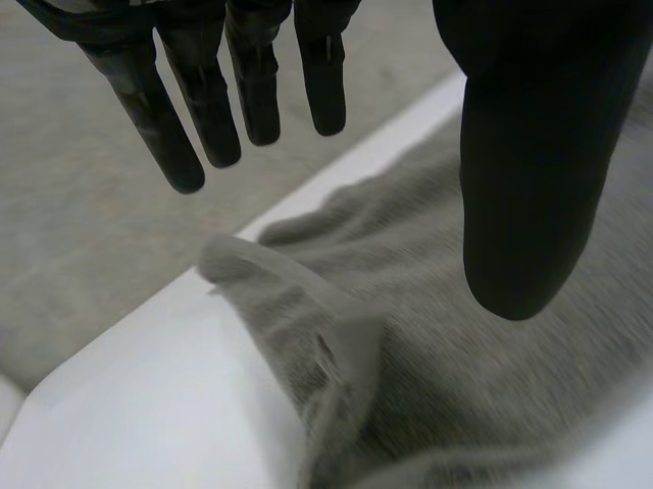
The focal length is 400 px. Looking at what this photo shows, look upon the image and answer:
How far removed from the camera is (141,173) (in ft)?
1.955

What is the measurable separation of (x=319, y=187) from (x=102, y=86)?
0.339 m

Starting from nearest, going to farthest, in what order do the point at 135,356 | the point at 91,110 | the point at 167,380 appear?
the point at 167,380 < the point at 135,356 < the point at 91,110

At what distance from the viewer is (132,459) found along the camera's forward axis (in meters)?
0.286

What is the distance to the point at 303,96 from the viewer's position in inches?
26.61

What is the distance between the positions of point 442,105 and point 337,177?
214 millimetres

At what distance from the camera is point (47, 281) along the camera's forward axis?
571mm

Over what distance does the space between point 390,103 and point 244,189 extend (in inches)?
12.60

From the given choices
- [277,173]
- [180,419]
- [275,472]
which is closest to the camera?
[275,472]

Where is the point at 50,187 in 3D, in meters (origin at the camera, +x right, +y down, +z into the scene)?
(-0.385, -0.084, 0.551)

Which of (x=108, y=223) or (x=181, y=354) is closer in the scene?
(x=181, y=354)

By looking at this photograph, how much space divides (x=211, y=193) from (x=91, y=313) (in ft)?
0.846

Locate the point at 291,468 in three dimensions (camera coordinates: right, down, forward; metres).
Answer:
(-0.019, 0.115, 0.207)

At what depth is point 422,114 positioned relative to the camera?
0.667 meters

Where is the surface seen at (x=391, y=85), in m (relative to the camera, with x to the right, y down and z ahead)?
(0.119, -0.303, 0.742)

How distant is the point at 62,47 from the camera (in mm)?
528

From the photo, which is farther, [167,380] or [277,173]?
[277,173]

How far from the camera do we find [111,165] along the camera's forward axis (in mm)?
577

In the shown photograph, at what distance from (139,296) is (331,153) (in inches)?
15.74

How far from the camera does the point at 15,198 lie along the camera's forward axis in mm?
538

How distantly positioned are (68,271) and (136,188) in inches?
6.06

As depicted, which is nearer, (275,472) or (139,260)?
(275,472)

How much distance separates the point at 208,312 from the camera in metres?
0.442
